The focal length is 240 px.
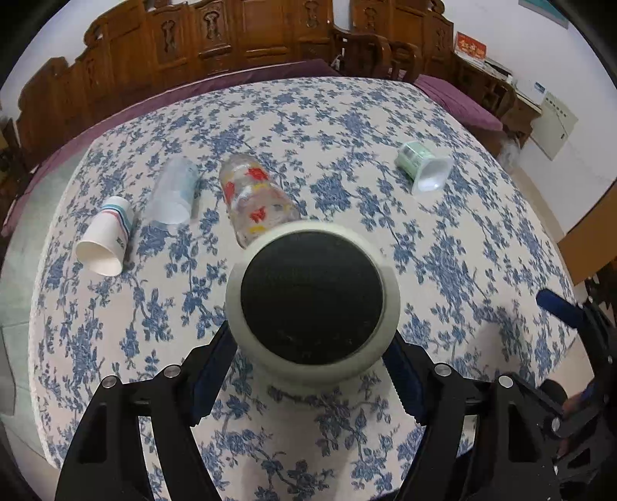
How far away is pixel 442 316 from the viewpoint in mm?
219

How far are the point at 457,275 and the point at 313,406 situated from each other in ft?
0.701

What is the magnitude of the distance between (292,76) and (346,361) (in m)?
1.060

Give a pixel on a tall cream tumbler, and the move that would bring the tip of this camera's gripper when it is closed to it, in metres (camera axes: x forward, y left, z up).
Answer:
(312,305), offset (-0.047, -0.002, 0.019)

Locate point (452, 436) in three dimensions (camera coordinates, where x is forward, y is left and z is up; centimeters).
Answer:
(4.2, -3.9, -4.7)

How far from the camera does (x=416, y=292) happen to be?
23.2cm

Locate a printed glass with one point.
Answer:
(255, 200)

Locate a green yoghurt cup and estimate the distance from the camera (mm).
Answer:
(422, 166), 260 mm

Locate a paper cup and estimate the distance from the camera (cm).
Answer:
(104,239), 19.0 cm

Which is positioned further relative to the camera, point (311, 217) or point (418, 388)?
point (311, 217)

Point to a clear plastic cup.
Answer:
(174, 193)

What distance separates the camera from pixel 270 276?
8.8 centimetres

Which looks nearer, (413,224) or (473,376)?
(473,376)

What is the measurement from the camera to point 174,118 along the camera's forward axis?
15.83 inches

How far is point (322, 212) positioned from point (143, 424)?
1.033ft

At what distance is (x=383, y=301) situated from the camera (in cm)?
8.5

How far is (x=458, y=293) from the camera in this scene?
0.757 feet

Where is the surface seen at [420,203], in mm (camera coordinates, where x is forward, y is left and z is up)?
(291, -153, 79)

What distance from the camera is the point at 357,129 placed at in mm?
370

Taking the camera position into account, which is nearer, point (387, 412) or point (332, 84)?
point (387, 412)

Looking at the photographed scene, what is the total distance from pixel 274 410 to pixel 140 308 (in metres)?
0.178

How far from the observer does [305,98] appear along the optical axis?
428mm
